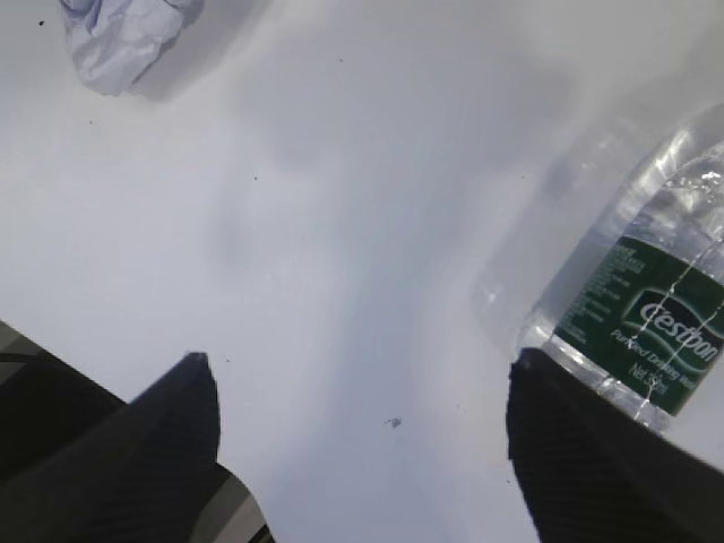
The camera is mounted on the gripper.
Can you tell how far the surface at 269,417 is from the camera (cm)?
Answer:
29.7 centimetres from the camera.
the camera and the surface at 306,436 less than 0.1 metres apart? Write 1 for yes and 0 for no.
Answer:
0
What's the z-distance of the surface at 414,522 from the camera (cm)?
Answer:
Depth: 29.6 centimetres.
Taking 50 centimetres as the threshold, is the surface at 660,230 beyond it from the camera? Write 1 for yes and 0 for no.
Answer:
0
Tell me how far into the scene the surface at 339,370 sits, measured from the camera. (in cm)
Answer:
Looks like 29.2 centimetres.
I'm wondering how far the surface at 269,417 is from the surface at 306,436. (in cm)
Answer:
Best guess: 2.2 centimetres.
